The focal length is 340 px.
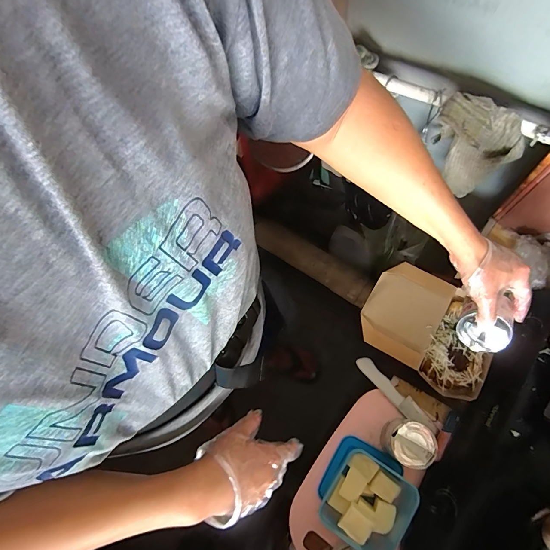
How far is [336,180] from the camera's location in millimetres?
1099

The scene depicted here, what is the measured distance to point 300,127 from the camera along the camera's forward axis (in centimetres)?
35.2

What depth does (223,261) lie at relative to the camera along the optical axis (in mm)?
283

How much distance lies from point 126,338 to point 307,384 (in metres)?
1.254

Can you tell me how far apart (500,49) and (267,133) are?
1.744ft

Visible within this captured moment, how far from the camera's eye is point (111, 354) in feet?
0.836

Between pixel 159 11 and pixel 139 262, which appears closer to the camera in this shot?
pixel 159 11

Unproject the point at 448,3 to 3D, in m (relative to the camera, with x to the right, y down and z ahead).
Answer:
(0.299, -0.456, 0.605)

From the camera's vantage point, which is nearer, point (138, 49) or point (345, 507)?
point (138, 49)

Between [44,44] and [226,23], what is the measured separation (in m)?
0.109

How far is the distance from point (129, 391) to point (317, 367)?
47.65 inches

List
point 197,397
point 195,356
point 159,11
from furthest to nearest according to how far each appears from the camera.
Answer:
point 197,397
point 195,356
point 159,11

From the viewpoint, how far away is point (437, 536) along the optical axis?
1.751 feet

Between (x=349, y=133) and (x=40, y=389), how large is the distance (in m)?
0.354

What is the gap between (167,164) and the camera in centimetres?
21.6

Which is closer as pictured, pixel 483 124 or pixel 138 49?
pixel 138 49

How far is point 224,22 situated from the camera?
0.745 feet

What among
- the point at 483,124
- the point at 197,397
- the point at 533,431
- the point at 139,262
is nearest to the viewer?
the point at 139,262

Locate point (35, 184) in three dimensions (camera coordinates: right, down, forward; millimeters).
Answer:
(-107, -39, 172)

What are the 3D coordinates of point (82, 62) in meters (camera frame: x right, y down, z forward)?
(-0.083, -0.092, 0.171)

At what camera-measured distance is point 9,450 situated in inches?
8.32

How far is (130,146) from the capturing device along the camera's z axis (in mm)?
197

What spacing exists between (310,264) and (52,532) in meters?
1.098
